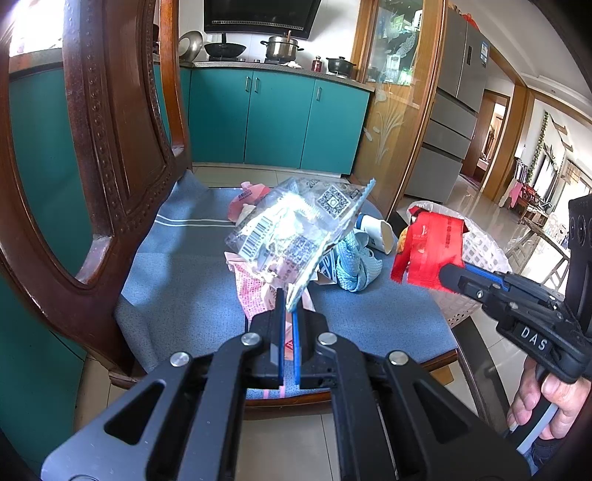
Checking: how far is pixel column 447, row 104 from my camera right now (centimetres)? It's 119.4 centimetres away.
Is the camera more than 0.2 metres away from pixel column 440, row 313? yes
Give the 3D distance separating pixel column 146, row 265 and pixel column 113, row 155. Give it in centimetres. Approximately 15.6 centimetres.
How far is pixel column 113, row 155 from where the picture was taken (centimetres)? Maybe 16.4 centimetres.
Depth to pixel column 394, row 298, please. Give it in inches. About 10.9 inches.
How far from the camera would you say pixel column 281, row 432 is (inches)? 16.5 inches.
